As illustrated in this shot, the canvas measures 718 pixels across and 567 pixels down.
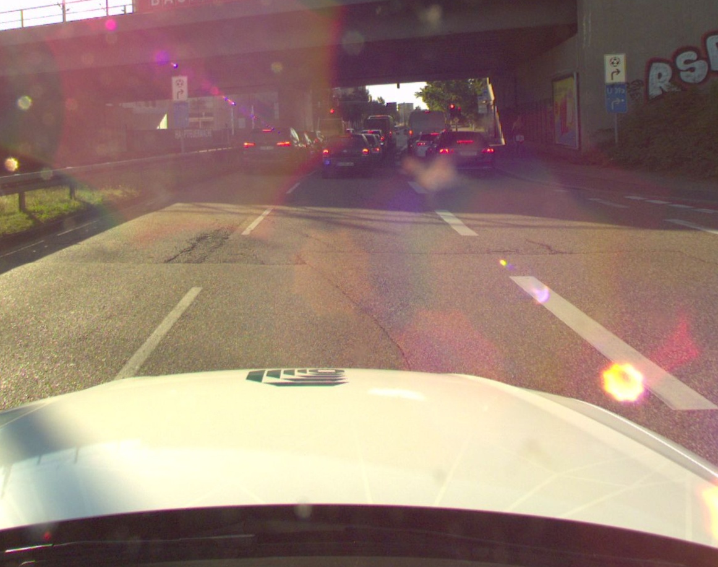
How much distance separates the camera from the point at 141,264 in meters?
6.83

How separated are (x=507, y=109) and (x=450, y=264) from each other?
34277 millimetres

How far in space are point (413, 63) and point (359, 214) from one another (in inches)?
988

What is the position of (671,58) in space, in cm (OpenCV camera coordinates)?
(987, -707, 1932)

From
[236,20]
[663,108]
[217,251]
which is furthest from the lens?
[236,20]

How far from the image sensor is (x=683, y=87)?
64.0 feet

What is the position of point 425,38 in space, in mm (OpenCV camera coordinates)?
(2695, -9689, 23316)

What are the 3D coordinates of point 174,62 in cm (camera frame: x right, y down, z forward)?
(-873, -1007, 2608)

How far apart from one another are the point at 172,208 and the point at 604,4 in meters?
15.9

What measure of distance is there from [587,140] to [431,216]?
40.9 ft

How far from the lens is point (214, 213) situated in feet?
35.9

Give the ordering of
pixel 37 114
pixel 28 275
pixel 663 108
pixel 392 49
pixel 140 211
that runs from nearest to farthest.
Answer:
pixel 28 275 < pixel 140 211 < pixel 663 108 < pixel 392 49 < pixel 37 114

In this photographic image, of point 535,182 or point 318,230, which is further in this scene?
point 535,182

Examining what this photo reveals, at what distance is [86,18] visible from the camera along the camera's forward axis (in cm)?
2471

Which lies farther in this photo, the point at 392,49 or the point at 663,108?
the point at 392,49

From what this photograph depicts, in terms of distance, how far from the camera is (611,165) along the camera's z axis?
18.4 meters

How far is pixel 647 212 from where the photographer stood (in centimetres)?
1084

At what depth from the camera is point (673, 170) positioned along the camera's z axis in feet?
52.3

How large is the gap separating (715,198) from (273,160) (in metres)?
13.0

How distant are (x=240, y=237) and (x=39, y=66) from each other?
25.6 meters

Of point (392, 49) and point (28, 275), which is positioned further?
point (392, 49)

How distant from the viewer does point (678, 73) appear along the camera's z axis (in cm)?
1925

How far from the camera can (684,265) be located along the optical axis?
22.7 ft
